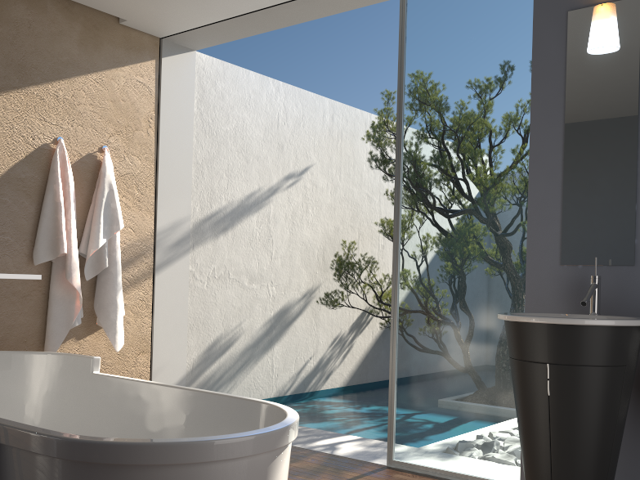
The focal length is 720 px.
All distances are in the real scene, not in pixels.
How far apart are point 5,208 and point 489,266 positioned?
317cm

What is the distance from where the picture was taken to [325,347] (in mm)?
7430

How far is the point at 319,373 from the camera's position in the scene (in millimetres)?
7343

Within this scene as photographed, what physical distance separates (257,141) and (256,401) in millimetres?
4321

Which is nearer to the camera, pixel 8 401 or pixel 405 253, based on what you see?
pixel 8 401

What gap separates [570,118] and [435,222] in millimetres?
971

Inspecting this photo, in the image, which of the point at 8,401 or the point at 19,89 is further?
the point at 19,89

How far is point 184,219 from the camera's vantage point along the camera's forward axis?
6.04 m

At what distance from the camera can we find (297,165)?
7140 mm

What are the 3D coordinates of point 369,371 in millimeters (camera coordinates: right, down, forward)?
(549, 1474, 8011)

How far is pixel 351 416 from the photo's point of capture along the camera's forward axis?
20.2 ft

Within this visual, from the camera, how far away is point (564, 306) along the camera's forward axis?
355 cm

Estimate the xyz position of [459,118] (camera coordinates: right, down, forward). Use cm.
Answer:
(80, -69, 414)

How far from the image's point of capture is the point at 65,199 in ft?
16.8

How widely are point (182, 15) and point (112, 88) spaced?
29.9 inches

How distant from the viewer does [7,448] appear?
2.18 m

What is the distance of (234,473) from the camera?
2060 mm

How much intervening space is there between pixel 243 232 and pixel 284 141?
1045 mm

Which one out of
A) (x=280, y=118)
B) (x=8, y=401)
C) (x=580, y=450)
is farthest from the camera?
(x=280, y=118)

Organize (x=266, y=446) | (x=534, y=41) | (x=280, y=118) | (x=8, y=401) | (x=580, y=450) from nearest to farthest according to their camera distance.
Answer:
(x=266, y=446) < (x=580, y=450) < (x=8, y=401) < (x=534, y=41) < (x=280, y=118)

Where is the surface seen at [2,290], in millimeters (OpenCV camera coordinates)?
(-2095, 338, 4849)

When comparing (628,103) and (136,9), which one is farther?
(136,9)

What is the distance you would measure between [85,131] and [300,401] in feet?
10.5
